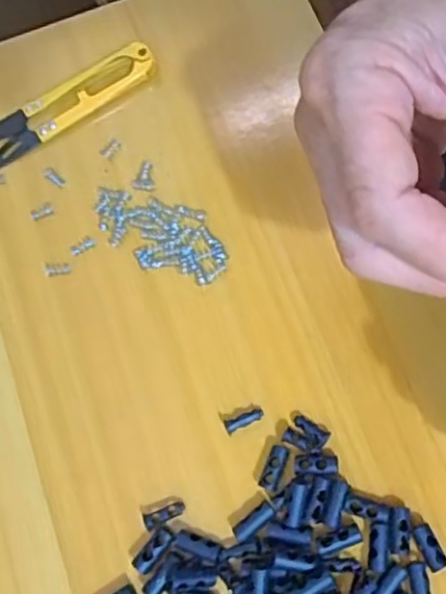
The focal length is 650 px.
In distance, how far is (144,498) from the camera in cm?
28.2

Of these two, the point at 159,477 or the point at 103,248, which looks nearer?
the point at 159,477

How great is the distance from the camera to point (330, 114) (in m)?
0.178

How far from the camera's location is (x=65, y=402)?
0.302m

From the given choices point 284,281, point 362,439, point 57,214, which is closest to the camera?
point 362,439

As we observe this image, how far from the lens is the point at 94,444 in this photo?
0.294 metres

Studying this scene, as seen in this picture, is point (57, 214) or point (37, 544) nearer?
point (37, 544)

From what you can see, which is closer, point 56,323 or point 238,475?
point 238,475

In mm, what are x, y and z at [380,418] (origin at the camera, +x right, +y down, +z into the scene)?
(68, 53, 274)

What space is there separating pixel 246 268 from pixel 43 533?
0.466 ft

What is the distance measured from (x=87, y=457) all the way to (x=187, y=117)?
0.562 ft

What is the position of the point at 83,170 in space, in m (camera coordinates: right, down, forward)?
(-0.066, -0.062, 0.339)

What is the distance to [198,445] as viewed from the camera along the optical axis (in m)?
0.286

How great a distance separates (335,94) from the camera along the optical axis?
6.91 inches

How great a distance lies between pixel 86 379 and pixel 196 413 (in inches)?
2.03

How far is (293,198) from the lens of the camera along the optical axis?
12.38 inches

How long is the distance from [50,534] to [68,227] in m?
0.139

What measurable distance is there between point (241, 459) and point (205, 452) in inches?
0.62

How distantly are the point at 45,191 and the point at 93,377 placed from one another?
0.099 m

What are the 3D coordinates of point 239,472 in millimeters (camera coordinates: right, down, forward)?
(8, 74, 278)

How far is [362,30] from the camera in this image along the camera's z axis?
0.177 m

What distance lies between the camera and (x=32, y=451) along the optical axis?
302mm

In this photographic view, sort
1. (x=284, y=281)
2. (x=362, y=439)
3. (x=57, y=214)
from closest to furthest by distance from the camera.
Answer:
(x=362, y=439) → (x=284, y=281) → (x=57, y=214)
